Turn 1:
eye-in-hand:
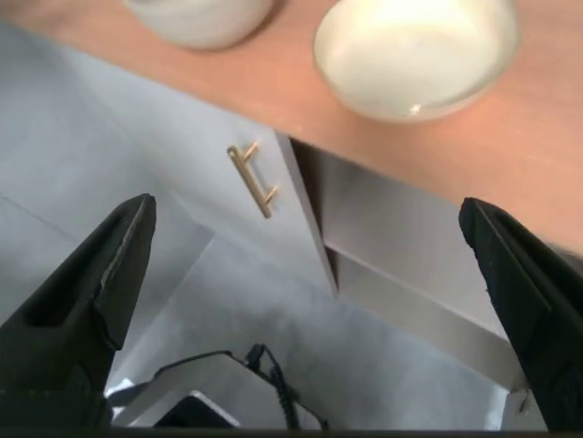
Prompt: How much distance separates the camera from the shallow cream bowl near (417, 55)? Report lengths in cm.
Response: around 29.5 cm

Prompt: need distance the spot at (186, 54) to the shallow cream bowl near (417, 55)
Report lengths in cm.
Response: around 18.7 cm

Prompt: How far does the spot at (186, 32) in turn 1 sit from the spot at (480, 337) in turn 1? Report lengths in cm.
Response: around 75.7 cm

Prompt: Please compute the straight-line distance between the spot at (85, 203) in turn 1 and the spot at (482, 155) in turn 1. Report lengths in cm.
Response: around 70.3 cm

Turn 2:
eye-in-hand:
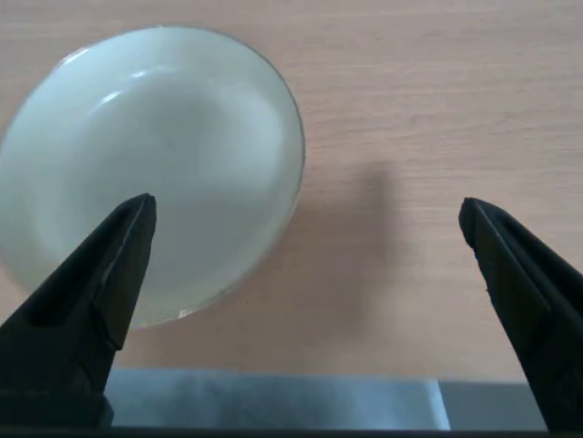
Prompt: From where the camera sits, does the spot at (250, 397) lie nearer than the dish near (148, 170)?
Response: yep

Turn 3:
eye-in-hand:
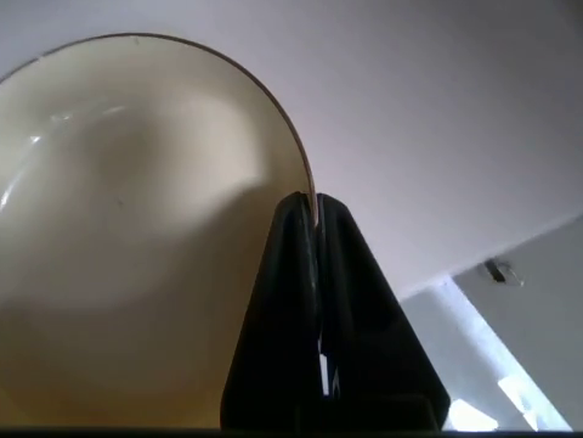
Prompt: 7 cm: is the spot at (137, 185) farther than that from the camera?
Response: yep

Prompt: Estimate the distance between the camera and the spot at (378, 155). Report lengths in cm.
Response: around 14.8 cm

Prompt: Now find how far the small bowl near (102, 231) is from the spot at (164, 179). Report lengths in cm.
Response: around 3.1 cm

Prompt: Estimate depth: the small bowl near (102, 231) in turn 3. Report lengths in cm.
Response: around 15.0 cm

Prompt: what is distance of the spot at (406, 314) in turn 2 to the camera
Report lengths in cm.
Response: around 15.6 cm

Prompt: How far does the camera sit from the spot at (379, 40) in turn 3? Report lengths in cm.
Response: around 15.4 cm

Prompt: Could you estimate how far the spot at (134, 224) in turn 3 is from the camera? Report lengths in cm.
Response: around 15.0 cm

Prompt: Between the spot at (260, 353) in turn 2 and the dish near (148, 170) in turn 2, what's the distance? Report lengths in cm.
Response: around 9.7 cm

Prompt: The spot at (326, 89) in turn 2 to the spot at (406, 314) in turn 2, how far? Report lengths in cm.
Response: around 11.2 cm

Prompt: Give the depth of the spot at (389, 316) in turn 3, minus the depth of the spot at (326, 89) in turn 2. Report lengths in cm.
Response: -11.9 cm

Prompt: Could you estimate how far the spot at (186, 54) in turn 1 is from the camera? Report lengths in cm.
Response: around 33.3 cm

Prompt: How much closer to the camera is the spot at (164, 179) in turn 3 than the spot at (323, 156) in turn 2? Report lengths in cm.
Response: 3.5 cm

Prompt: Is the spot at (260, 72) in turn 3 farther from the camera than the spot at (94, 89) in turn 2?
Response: nope

